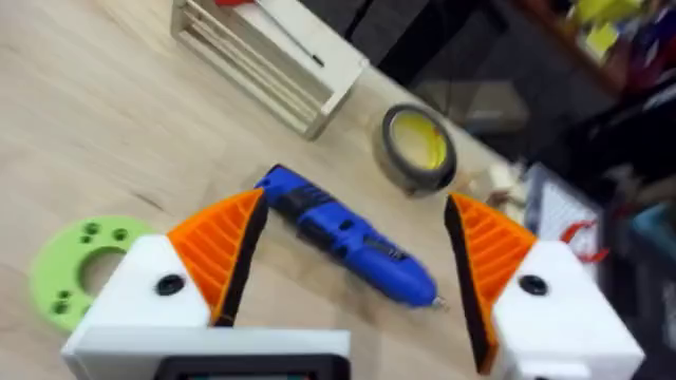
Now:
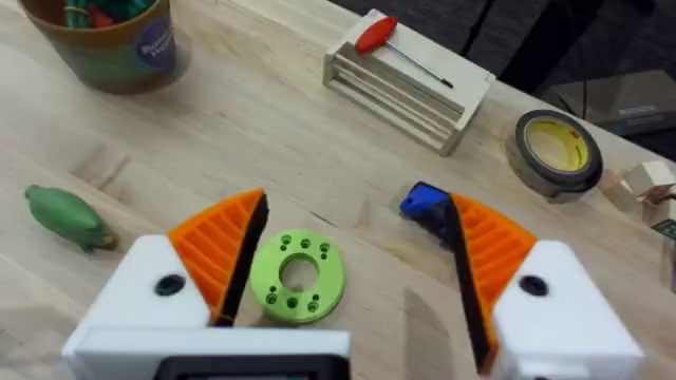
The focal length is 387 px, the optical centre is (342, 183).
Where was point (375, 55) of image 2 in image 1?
[239, 12]
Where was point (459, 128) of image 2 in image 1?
[326, 111]
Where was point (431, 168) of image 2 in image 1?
[291, 151]
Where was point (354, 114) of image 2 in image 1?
[208, 78]
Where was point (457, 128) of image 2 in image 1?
[324, 111]
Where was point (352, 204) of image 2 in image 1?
[192, 186]
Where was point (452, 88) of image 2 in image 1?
[323, 66]
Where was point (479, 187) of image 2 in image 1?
[340, 177]
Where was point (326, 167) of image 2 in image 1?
[164, 138]
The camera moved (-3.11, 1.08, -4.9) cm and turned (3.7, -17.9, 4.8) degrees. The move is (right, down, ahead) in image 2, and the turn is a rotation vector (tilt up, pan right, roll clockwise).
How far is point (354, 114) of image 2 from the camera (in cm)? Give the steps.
In image 1: (208, 78)
Lens distortion: small
With the camera's turn undone = (208, 78) rotated by (-3.7, 17.9, -4.8) degrees = (328, 116)
Shift in x = 328 - 354 = -26 px
Pixels from centre = 328 - 342 = -14 px
Depth = (focal length · move right - pixels from centre · move ahead) / shift = (387 · (-3.11) - (-14) · (-4.9)) / (-26) = (-1203.57 - 68.6) / (-26) = -1272.17 / (-26) = 48.9 cm
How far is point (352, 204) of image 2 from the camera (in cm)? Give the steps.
In image 1: (192, 186)
Lens distortion: small
With the camera's turn undone = (192, 186) rotated by (-3.7, 17.9, -4.8) degrees = (321, 217)
Shift in x = 321 - 352 = -31 px
Pixels from centre = 321 - 342 = -21 px
Depth = (focal length · move right - pixels from centre · move ahead) / shift = (387 · (-3.11) - (-21) · (-4.9)) / (-31) = (-1203.57 - 102.9) / (-31) = -1306.47 / (-31) = 42.1 cm
